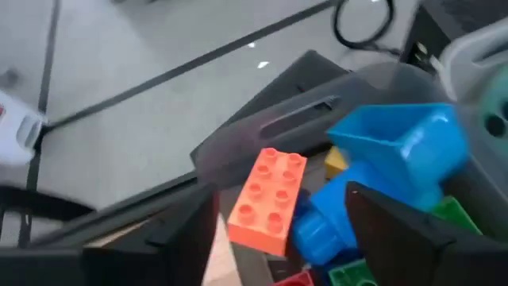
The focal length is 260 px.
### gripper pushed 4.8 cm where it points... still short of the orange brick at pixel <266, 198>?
No

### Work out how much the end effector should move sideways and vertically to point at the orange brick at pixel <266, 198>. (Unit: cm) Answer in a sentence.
Aiming the tool tip at the orange brick at pixel <266, 198> without moving forward requires 0.5 cm to the left and 1.8 cm down.

